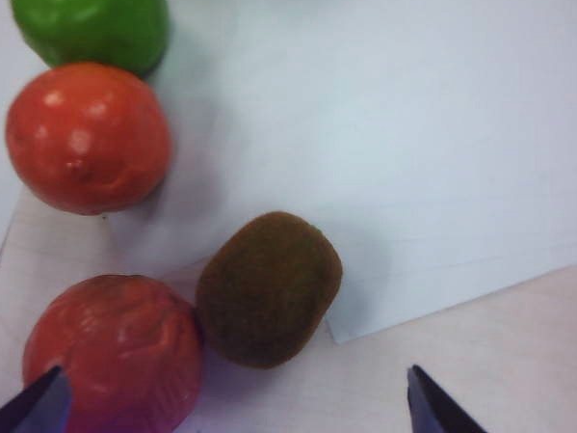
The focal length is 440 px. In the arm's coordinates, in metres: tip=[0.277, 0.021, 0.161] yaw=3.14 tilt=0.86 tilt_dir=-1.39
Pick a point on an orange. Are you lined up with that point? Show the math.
Orange: pixel (113, 350)
Spot straight below the gripper: (318, 348)
Offset right in the image: about -0.070 m
Offset up in the image: about 0.000 m
Image right, in the arm's axes = (cos(yaw), sin(yaw)) = (cos(3.14), sin(3.14)) = (-1.000, 0.002)
Image up, in the arm's axes = (-sin(yaw), cos(yaw)) = (-0.002, -1.000)
Move = offset right * image right + offset up * image up = -0.070 * (-1.000, 0.002) + 0.000 * (-0.002, -1.000) = (0.070, 0.000) m
Goal = tip + move = (0.277, 0.021) + (0.070, 0.000) = (0.347, 0.021) m
Distance to move = sqrt(0.070^2 + 0.000^2) = 0.070 m
Lined up (within 0.02 m)? 0.070 >= 0.02, so no
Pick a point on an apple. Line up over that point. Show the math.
Apple: pixel (93, 13)
Spot straight below the gripper: (318, 348)
Offset right in the image: about -0.099 m
Offset up in the image: about 0.156 m
Image right, in the arm's axes = (cos(yaw), sin(yaw)) = (cos(3.14), sin(3.14)) = (-1.000, 0.002)
Image up, in the arm's axes = (-sin(yaw), cos(yaw)) = (-0.002, -1.000)
Move = offset right * image right + offset up * image up = -0.099 * (-1.000, 0.002) + 0.156 * (-0.002, -1.000) = (0.099, -0.156) m
Goal = tip + move = (0.277, 0.021) + (0.099, -0.156) = (0.376, -0.135) m
Distance to move = sqrt(0.099^2 + (-0.156)^2) = 0.185 m
Already lined up (within 0.02 m)? 0.185 >= 0.02, so no
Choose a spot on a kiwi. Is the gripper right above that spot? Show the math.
Kiwi: pixel (269, 288)
Spot straight below the gripper: (318, 348)
Offset right in the image: about -0.013 m
Offset up in the image: about 0.025 m
Image right, in the arm's axes = (cos(yaw), sin(yaw)) = (cos(3.14), sin(3.14)) = (-1.000, 0.002)
Image up, in the arm's axes = (-sin(yaw), cos(yaw)) = (-0.002, -1.000)
Move = offset right * image right + offset up * image up = -0.013 * (-1.000, 0.002) + 0.025 * (-0.002, -1.000) = (0.013, -0.025) m
Goal = tip + move = (0.277, 0.021) + (0.013, -0.025) = (0.290, -0.004) m
Distance to move = sqrt(0.013^2 + (-0.025)^2) = 0.028 m
Lined up (within 0.02 m)? 0.028 >= 0.02, so no
